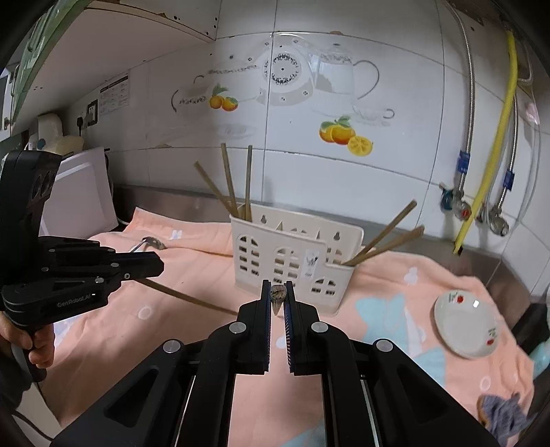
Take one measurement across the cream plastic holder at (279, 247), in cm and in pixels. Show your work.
Actual span ~ 18.2 cm
Opposite edges: (232, 243), (351, 273)
Apparent span = sqrt((351 - 232)**2 + (273 - 243)**2) = 123 px
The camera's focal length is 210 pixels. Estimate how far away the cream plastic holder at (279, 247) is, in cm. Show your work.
Depth = focal length * actual span / apparent span = 210 * 18.2 / 123 = 31.1 cm
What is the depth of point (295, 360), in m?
0.063
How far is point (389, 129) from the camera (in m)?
0.298
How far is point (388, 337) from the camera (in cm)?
28.2
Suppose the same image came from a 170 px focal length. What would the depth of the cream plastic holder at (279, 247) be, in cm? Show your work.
Depth = focal length * actual span / apparent span = 170 * 18.2 / 123 = 25.2 cm
